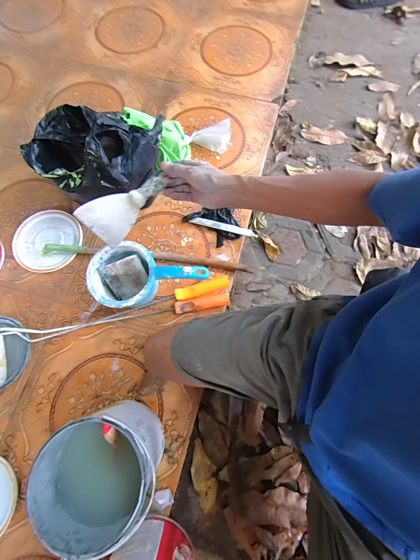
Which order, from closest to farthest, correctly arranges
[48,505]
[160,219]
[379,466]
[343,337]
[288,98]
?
[379,466] < [343,337] < [48,505] < [160,219] < [288,98]

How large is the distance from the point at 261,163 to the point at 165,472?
845 millimetres

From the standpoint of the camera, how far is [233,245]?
27.22 inches

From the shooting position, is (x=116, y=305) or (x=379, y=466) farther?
(x=116, y=305)

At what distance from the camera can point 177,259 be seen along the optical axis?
2.213 ft

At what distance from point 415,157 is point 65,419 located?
1218 millimetres

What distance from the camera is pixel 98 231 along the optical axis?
474 mm

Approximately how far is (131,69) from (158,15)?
0.30m

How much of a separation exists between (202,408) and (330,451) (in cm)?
34.6

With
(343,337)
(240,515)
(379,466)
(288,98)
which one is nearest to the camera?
(379,466)

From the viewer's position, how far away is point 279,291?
690 millimetres

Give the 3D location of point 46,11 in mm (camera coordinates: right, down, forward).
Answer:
(-637, -1043, 986)

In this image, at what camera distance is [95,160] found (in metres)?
0.53

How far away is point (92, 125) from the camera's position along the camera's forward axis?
53.6 centimetres

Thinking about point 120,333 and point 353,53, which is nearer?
point 120,333

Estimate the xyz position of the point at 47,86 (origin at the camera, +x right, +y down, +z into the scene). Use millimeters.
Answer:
(-554, -661, 865)

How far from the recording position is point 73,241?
69.4 centimetres

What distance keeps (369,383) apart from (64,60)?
129.3 cm

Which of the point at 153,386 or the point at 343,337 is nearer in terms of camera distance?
the point at 343,337

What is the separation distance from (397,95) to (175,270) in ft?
3.27

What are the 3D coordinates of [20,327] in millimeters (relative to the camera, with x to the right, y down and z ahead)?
(-468, 118, 626)

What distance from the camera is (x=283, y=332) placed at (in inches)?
16.66

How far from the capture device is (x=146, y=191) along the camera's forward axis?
1.495 feet
